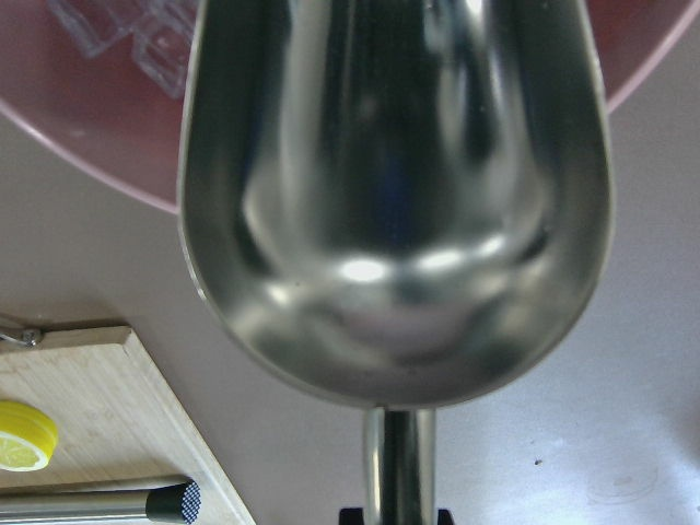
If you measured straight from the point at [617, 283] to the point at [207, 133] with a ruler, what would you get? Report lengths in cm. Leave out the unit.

25.8

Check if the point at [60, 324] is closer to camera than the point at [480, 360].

No.

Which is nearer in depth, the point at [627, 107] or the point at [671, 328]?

point at [627, 107]

